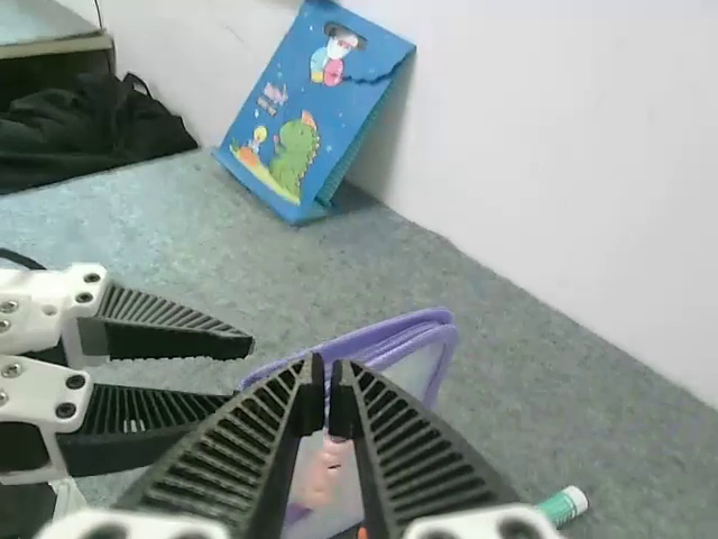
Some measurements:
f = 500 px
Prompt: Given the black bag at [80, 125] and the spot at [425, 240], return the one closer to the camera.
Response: spot at [425, 240]

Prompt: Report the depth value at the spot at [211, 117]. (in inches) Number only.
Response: 38.6

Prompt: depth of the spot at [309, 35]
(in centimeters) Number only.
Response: 67.8

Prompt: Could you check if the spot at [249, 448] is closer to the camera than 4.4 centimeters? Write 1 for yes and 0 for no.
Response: 0

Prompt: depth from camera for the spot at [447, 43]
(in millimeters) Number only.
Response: 584

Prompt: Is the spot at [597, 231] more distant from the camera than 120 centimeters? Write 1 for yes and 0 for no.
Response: 0

